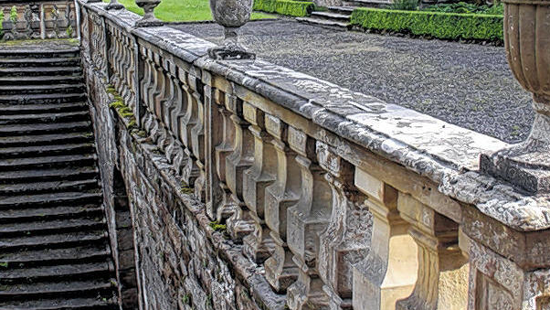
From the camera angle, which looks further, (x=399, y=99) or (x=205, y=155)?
(x=399, y=99)

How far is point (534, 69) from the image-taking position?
200 centimetres

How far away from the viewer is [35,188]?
46.8ft

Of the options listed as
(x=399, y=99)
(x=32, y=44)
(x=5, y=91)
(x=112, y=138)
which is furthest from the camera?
(x=32, y=44)

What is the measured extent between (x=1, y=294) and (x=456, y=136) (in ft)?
36.0

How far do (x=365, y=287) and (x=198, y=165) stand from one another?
288cm

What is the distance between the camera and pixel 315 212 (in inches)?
139

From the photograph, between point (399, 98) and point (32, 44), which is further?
point (32, 44)

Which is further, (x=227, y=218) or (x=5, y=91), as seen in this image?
(x=5, y=91)

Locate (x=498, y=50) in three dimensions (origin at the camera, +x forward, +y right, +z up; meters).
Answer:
(12.00, 3.19, 1.49)

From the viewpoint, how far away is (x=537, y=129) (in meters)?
2.09

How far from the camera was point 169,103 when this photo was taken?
21.7 ft

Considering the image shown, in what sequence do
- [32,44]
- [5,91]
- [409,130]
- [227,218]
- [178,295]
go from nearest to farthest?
[409,130]
[227,218]
[178,295]
[5,91]
[32,44]

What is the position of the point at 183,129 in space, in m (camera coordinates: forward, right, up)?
(5.93, -0.65, 0.18)

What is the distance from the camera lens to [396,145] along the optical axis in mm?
2529

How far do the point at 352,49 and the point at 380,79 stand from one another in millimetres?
3635

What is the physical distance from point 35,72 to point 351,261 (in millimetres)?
15112

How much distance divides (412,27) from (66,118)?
21.9 feet

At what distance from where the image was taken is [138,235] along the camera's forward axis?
8.85 meters

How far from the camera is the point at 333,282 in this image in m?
3.17

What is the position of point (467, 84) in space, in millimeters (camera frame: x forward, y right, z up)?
(8430, 1931, 706)

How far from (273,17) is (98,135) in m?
8.05

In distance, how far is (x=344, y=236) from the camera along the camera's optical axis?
315 centimetres
